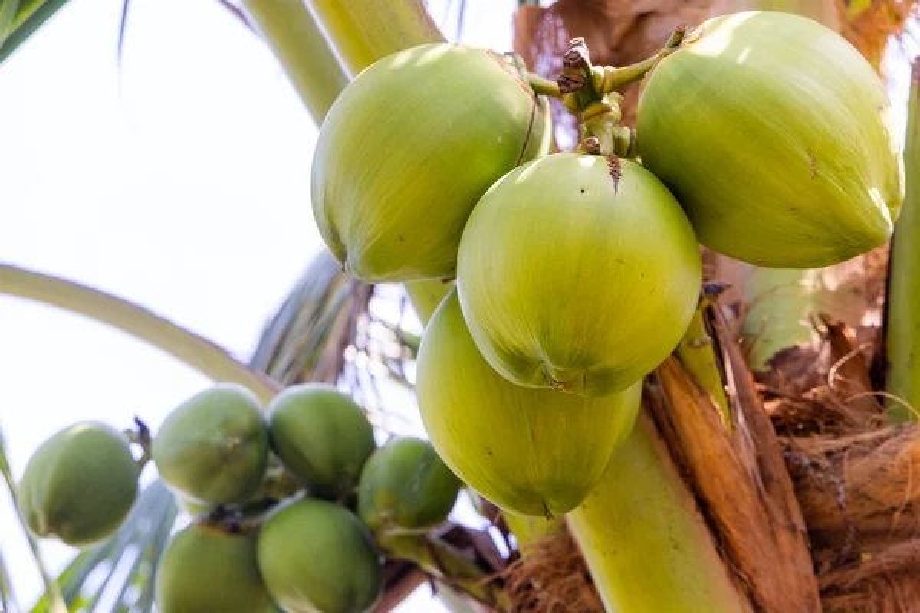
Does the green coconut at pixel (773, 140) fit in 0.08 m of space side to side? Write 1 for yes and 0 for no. 0
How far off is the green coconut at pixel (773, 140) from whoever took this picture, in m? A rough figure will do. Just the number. 1.3
